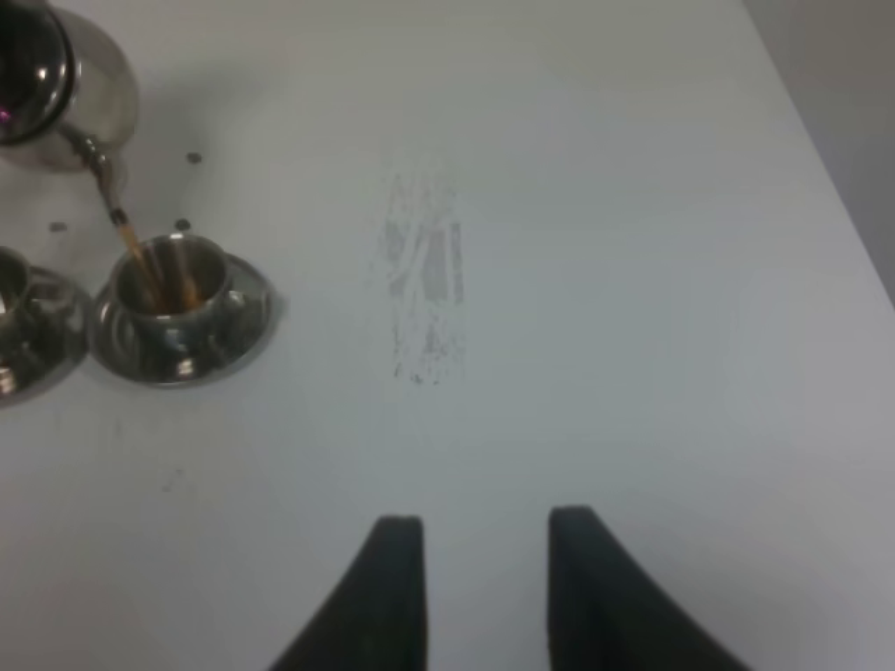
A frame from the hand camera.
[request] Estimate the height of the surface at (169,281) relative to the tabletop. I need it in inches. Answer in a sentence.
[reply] Measured up from the tabletop, the surface at (169,281) is at 1.1 inches.
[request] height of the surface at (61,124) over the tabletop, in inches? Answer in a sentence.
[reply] Relative to the tabletop, the height of the surface at (61,124) is 4.5 inches.
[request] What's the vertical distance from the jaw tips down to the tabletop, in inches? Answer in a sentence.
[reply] The tool tip's height over the tabletop is 9.5 inches.
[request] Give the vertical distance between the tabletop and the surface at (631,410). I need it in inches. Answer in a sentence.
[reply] The surface at (631,410) is 0.0 inches above the tabletop.
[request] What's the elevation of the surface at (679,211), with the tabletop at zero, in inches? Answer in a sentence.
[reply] Measured up from the tabletop, the surface at (679,211) is at 0.0 inches.
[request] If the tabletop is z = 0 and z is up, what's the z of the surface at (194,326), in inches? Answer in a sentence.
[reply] The surface at (194,326) is 1.2 inches above the tabletop.
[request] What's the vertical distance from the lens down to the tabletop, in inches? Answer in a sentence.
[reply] The camera is 13.9 inches above the tabletop.
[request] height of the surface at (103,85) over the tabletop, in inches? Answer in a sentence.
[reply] Measured up from the tabletop, the surface at (103,85) is at 4.6 inches.
